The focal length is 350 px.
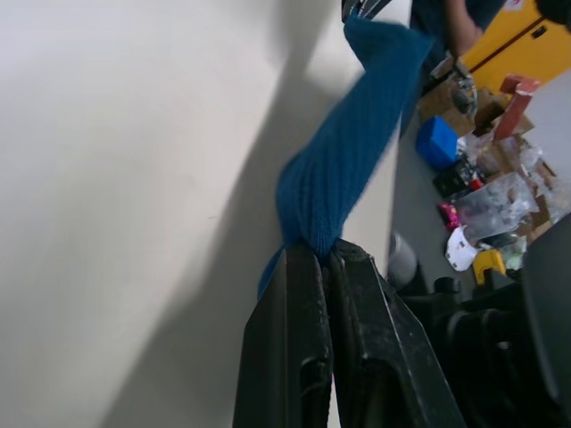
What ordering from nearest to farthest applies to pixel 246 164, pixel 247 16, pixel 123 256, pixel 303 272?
pixel 303 272 < pixel 123 256 < pixel 246 164 < pixel 247 16

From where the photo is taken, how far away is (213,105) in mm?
143

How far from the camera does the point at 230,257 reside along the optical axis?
113 mm

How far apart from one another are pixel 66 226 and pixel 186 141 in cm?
5.1

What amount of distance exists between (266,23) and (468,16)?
0.978m

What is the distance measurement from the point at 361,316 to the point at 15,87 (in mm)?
109

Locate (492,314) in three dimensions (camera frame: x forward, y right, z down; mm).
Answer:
(253, 150, 74)

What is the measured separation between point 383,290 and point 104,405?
6.5cm

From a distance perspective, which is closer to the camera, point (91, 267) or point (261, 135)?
point (91, 267)

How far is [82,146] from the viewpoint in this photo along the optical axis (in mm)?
101

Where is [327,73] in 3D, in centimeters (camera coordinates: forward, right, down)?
(21.7, 2.7, -8.5)

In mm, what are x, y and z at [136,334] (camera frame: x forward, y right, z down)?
(87, -37, 30)

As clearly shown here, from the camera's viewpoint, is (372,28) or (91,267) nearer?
(91,267)

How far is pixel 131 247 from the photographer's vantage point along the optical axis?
9.6cm

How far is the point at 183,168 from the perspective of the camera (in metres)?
0.119

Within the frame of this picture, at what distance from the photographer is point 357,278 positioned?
7.1cm

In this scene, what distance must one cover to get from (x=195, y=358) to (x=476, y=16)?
114.4 cm

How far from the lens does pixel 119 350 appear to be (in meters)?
0.083

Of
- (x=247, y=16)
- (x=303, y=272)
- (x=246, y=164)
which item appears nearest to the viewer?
(x=303, y=272)

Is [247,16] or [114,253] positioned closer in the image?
[114,253]

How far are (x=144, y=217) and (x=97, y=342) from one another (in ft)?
0.118

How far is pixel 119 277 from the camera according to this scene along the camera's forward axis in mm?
91

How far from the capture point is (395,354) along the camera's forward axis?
0.189 feet
